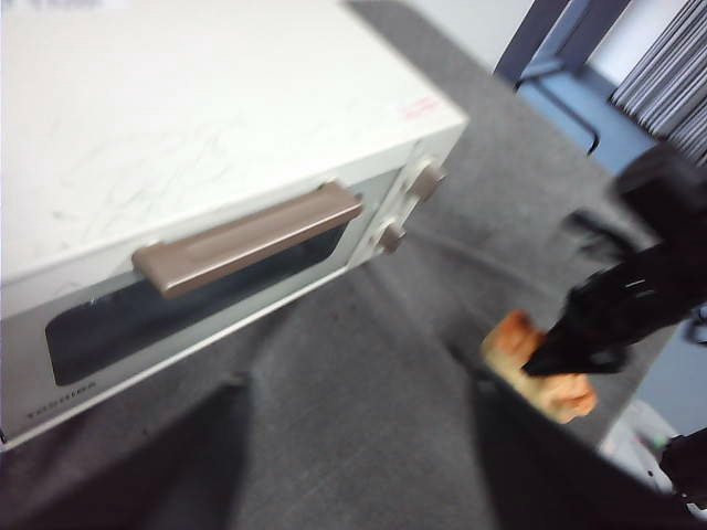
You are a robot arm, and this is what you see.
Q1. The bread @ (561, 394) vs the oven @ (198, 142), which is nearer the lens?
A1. The oven.

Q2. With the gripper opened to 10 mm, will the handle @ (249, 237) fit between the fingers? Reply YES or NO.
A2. NO.

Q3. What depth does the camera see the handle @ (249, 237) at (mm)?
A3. Around 266 mm.

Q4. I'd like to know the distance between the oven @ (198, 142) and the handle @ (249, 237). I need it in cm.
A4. Around 6 cm.

